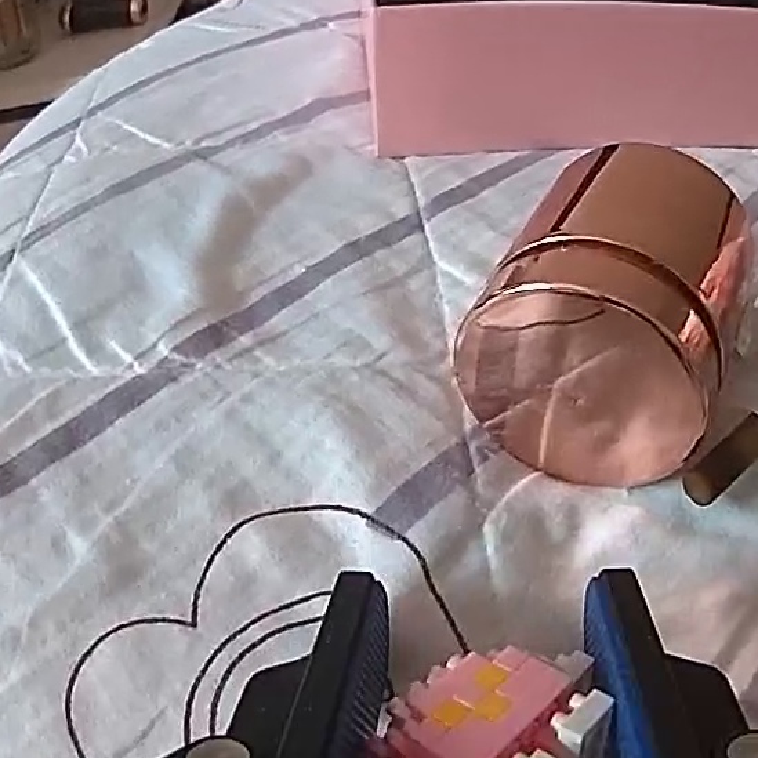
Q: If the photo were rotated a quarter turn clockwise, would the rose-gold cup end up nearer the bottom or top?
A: Bottom
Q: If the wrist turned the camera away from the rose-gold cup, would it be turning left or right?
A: Left
